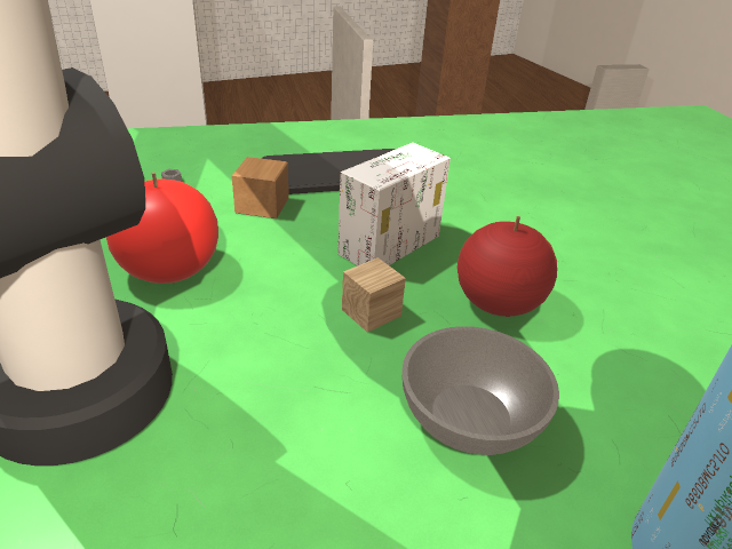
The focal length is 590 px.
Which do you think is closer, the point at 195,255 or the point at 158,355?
the point at 158,355

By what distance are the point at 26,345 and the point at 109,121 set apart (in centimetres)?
11.2

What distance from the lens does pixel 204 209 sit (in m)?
0.40

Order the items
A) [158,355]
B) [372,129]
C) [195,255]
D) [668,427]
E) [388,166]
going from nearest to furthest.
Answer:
[158,355]
[668,427]
[195,255]
[388,166]
[372,129]

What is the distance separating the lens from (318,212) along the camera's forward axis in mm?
519

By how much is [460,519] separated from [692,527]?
0.10 metres

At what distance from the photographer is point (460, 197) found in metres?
0.56

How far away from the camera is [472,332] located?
1.149ft

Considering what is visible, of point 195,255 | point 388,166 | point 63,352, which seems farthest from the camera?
point 388,166

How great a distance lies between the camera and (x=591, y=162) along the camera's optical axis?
63.7cm

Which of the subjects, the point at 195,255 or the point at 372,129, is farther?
the point at 372,129

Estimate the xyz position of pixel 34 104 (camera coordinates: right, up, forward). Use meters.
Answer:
(-0.124, 0.064, 0.221)

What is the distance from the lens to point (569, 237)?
0.51 m

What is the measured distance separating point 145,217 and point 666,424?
341mm

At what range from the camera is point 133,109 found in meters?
1.76

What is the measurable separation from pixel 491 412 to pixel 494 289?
0.270 ft

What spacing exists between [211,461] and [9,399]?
3.98 inches

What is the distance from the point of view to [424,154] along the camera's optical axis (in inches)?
17.88

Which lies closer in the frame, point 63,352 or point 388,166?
point 63,352

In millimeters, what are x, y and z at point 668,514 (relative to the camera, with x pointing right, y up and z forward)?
(124, -99, 242)

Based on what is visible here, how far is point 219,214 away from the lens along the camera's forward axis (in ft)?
1.66

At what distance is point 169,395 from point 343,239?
0.18 m

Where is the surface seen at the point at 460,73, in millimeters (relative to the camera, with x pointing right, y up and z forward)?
(272, 578, 1696)
